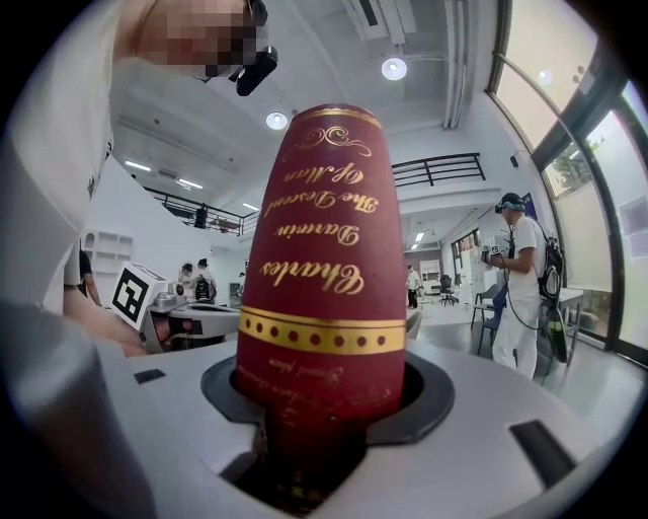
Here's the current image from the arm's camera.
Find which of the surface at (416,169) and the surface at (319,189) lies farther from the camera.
For the surface at (416,169) versus the surface at (319,189), the deeper object is the surface at (416,169).
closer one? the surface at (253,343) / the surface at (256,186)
In this photo, of the surface at (253,343) and the surface at (256,186), the one closer to the camera is the surface at (253,343).
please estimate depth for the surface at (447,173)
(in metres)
The image puts the surface at (447,173) at a depth of 2.66 meters.
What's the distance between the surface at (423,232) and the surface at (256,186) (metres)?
Between the surface at (423,232) and the surface at (256,186), the distance is 6.72 meters.
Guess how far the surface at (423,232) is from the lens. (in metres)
The range from the camera to the surface at (423,232) is 4.20 meters.
